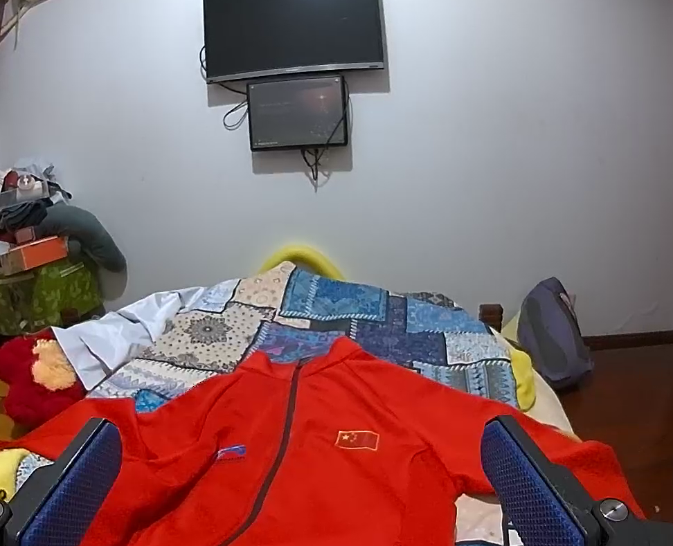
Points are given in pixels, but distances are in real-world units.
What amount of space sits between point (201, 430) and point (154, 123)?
1.584 metres

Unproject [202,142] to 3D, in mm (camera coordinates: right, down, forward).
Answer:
(-585, -585, 1763)

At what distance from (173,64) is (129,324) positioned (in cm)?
130.4

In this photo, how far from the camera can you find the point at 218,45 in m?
1.578

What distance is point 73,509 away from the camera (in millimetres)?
72

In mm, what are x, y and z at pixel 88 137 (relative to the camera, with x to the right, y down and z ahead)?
(-1207, -690, 1765)

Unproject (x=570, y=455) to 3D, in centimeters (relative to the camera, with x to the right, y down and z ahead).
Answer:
(31.4, 23.4, 46.2)

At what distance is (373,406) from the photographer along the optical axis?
613mm

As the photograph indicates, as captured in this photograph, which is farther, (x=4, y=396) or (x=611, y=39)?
(x=611, y=39)

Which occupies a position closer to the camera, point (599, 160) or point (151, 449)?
point (151, 449)

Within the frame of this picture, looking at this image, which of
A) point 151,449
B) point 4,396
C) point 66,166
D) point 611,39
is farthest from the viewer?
point 66,166

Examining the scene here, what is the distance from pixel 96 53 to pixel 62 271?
1.094 metres

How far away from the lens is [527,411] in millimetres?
678

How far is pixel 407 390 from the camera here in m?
0.641

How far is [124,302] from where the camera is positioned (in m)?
1.993

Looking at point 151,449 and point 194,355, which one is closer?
point 151,449

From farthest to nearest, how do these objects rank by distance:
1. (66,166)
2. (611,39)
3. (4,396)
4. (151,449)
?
(66,166) → (611,39) → (4,396) → (151,449)

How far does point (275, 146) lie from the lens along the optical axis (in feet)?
5.513

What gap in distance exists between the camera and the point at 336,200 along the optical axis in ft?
5.930

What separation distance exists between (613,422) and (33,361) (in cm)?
189.1

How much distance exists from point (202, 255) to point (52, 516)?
193.5cm

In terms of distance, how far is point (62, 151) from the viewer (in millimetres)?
1784

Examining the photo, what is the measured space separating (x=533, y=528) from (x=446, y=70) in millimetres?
1841
